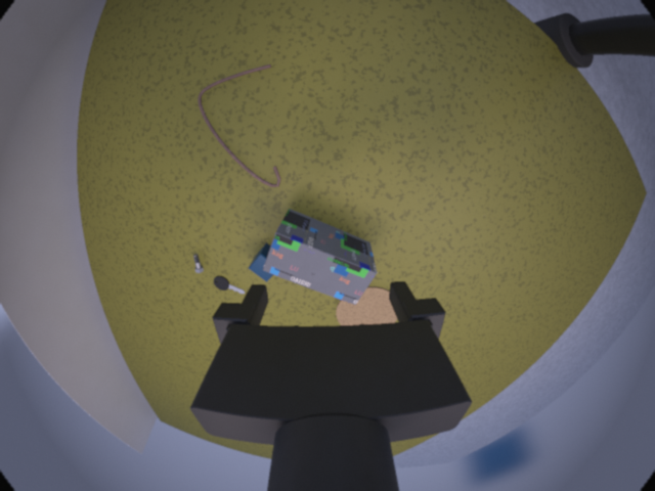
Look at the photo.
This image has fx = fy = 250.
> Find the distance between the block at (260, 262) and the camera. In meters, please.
0.305 meters
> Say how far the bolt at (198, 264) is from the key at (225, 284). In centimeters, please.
5.5 centimeters
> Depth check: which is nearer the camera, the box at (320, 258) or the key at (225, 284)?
the box
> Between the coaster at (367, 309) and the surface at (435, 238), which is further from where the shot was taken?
the coaster at (367, 309)
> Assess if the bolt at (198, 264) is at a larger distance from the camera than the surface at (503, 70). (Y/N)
Y
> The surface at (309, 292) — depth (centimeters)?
36.3 centimeters
